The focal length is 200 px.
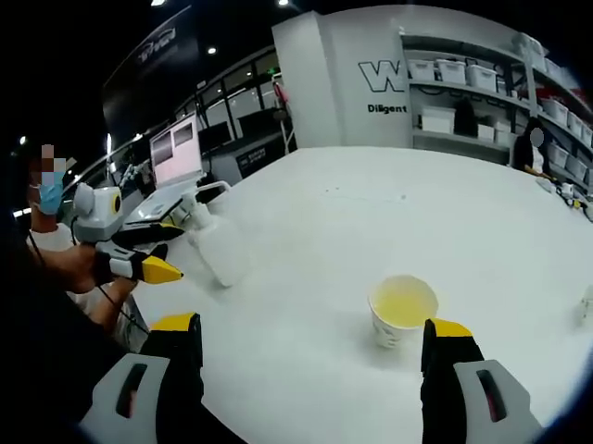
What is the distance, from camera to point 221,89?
10.870 ft

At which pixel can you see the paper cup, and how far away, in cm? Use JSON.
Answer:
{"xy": [401, 311], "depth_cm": 18.4}

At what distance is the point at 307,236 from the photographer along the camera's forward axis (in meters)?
0.44

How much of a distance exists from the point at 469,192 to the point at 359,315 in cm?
54.2

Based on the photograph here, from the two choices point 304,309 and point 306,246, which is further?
point 306,246

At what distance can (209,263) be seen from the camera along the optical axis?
311mm

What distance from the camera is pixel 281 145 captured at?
8.814ft

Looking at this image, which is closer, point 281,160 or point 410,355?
point 410,355

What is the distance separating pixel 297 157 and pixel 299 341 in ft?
3.28

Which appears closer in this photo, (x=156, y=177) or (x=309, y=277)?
(x=309, y=277)

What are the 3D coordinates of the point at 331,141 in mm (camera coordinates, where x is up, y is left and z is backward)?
(1230, -351, -2539)

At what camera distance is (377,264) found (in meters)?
0.33

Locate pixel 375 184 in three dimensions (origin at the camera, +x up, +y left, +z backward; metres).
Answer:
(0.146, -0.225, -0.595)

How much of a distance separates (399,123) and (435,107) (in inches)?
26.74

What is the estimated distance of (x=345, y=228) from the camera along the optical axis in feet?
1.43

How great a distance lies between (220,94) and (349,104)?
10.211 ft

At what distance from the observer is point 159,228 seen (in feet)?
0.86

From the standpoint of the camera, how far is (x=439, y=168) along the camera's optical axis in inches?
25.03
